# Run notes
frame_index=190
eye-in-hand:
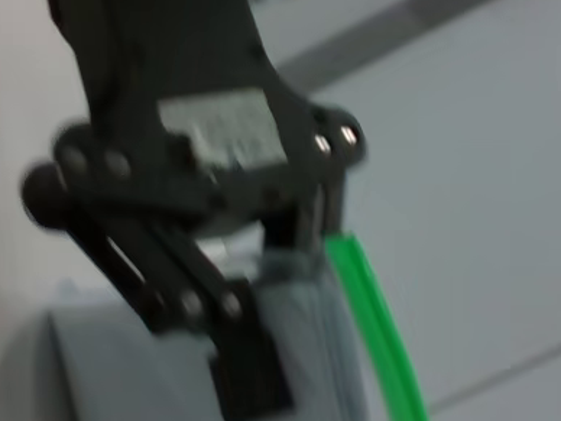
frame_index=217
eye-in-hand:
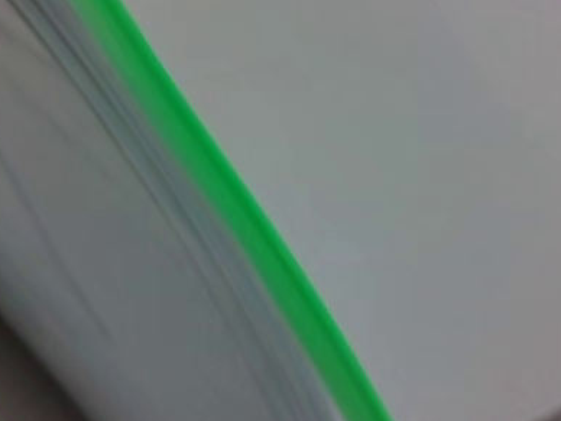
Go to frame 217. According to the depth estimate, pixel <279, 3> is 47 centimetres from the camera.
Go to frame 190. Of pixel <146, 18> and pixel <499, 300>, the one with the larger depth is pixel <499, 300>.
